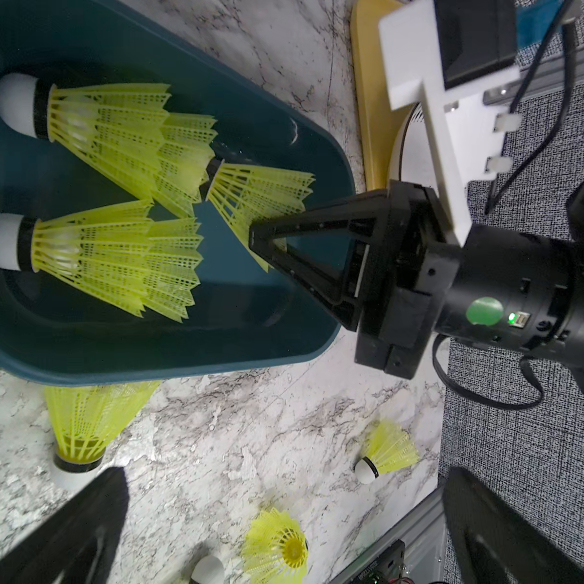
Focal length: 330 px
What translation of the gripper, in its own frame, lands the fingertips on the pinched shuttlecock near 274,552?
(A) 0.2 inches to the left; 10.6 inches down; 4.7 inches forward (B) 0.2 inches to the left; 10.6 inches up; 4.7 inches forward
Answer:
A
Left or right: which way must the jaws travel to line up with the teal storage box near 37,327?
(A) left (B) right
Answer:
A
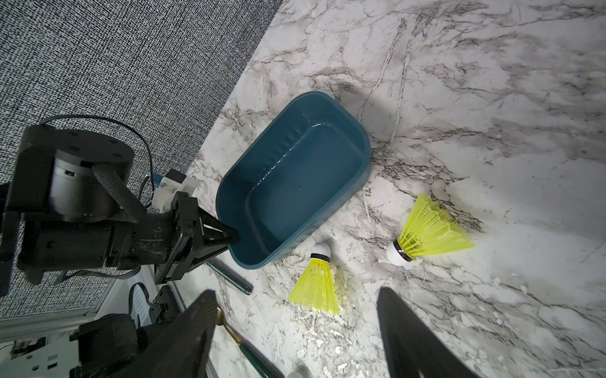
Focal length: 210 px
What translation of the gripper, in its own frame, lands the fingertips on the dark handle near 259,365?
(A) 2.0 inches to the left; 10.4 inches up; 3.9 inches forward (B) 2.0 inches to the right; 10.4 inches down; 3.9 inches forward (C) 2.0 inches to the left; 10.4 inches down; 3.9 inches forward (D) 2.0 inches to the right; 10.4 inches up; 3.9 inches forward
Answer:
C
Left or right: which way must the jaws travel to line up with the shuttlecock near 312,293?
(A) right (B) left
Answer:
A
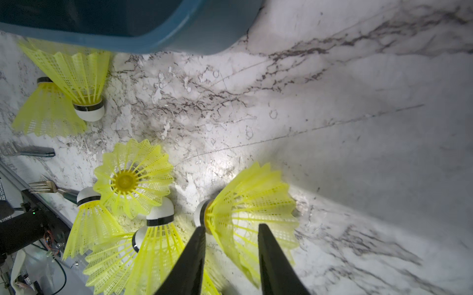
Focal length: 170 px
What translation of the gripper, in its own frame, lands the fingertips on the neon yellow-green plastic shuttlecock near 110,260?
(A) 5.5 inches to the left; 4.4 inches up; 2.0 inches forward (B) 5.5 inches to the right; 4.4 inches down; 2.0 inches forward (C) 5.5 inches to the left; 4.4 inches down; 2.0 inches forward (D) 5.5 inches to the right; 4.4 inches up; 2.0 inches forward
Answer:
C
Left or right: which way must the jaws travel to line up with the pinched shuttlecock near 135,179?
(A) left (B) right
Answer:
A
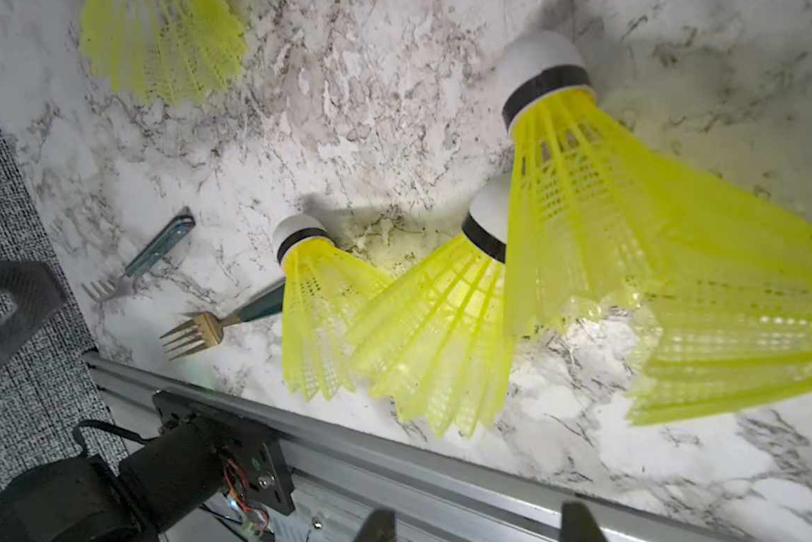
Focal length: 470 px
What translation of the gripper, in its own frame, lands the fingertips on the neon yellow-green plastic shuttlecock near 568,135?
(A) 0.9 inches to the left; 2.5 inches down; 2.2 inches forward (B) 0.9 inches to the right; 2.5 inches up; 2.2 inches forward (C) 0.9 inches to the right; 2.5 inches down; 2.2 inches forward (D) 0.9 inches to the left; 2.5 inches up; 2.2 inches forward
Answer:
B
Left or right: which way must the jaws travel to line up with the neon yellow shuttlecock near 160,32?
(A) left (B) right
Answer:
A
